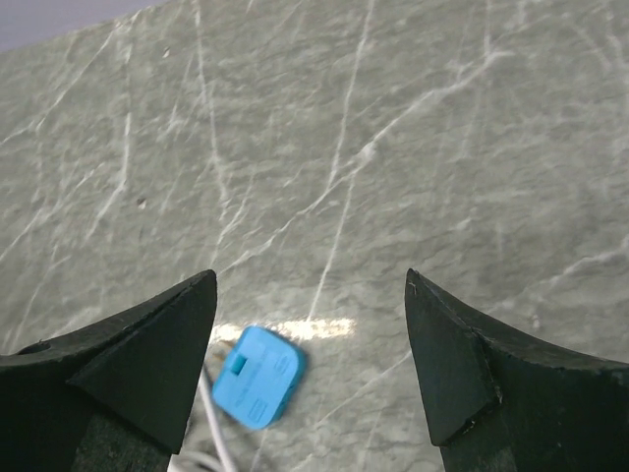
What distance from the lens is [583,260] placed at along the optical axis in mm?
265

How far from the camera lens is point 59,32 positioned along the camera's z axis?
0.537m

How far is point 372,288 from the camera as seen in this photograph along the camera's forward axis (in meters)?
0.300

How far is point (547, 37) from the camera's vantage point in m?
0.327

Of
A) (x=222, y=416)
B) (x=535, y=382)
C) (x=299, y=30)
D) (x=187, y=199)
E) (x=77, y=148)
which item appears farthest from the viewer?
(x=77, y=148)

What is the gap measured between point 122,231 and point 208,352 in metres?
0.163

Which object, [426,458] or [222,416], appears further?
[222,416]

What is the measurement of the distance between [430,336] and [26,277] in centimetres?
45.5

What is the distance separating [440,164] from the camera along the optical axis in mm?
317

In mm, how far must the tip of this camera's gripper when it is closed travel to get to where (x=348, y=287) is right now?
160

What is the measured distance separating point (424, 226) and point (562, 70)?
0.174 metres

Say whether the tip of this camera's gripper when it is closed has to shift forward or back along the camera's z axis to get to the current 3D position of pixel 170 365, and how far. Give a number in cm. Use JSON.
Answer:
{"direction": "back", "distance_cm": 4.2}

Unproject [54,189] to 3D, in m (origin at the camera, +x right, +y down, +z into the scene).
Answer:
(-0.306, -0.051, 0.438)

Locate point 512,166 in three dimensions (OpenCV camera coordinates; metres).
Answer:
(0.149, -0.052, 0.300)

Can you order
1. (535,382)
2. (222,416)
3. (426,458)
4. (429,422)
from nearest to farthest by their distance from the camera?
(535,382)
(429,422)
(426,458)
(222,416)

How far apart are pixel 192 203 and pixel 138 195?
6.9 centimetres

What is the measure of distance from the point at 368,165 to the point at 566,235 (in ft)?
0.525

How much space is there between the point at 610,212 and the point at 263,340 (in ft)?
0.876

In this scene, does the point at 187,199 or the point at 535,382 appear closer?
the point at 535,382

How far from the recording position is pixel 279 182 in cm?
35.6

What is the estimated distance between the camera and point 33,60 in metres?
0.534

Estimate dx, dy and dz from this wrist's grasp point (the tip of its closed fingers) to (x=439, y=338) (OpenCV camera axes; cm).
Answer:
(3.7, 1.0, -4.6)

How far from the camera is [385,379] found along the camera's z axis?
27.6 centimetres

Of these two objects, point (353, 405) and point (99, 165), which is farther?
point (99, 165)

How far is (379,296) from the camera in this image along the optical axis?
297mm

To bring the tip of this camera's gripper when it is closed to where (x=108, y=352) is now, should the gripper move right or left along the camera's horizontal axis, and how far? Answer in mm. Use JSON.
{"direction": "left", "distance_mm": 38}

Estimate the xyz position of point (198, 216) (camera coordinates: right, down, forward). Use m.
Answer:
(-0.118, -0.016, 0.369)
